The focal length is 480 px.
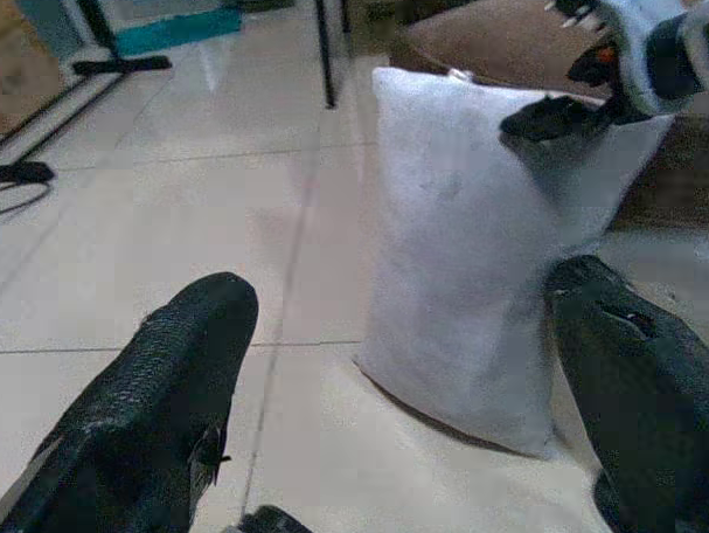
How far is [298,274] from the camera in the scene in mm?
823

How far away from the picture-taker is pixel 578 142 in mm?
356

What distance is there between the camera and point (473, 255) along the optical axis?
1.418 feet

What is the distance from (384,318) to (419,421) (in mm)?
164

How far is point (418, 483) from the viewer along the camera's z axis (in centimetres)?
56.0

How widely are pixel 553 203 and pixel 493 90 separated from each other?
10.9cm

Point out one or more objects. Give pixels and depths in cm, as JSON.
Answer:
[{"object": "pillow", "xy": [474, 251], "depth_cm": 43.0}]

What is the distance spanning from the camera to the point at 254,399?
67.1cm

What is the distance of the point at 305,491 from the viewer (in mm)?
572

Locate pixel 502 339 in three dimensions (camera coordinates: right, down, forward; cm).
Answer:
(14.7, 7.2, 46.5)

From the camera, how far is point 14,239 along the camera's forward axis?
0.981m

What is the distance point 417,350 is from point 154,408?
0.476 metres

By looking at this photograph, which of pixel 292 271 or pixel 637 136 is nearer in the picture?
pixel 637 136

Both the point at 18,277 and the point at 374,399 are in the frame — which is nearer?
the point at 374,399

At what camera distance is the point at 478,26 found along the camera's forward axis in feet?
1.678

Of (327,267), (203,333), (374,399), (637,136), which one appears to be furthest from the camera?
(327,267)

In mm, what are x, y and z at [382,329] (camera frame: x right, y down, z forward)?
(34, 74, 560)

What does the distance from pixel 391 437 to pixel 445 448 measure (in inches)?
2.67
